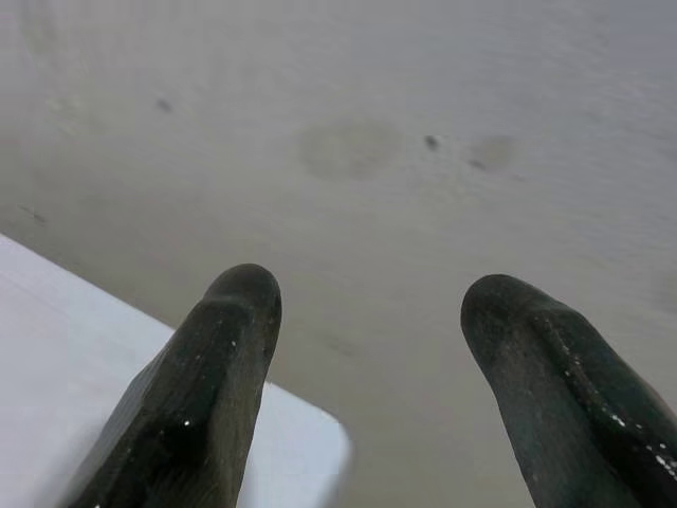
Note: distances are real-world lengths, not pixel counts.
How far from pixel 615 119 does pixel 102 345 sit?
34.8 cm

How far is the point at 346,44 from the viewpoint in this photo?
0.312m

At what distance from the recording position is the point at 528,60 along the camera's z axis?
26.8 cm

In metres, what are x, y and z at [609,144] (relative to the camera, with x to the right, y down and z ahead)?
(0.166, -0.067, 0.264)

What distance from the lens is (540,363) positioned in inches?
2.81

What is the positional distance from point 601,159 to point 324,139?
0.193m

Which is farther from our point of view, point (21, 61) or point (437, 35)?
point (21, 61)

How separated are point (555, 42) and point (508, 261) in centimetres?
14.3

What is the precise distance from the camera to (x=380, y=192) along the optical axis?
337 mm

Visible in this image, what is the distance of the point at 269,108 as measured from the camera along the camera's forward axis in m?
0.355

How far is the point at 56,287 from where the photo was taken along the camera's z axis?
0.318 meters

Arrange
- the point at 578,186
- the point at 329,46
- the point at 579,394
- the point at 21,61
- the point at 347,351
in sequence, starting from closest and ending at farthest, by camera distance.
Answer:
the point at 579,394 → the point at 578,186 → the point at 329,46 → the point at 347,351 → the point at 21,61

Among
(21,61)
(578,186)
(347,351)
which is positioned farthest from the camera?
(21,61)

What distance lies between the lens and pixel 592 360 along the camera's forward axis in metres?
0.065

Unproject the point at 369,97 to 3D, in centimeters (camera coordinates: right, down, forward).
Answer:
(2.2, -11.4, 31.7)

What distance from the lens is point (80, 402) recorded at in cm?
23.6

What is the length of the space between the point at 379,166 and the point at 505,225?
0.102 m

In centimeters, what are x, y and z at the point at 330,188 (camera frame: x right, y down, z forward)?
(-0.8, -5.2, 35.4)

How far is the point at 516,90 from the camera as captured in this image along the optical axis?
0.904 ft

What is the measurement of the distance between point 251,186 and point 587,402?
1.164 feet

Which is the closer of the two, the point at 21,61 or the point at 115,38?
the point at 115,38

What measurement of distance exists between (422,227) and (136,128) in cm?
29.6

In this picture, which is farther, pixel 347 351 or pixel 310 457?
pixel 347 351
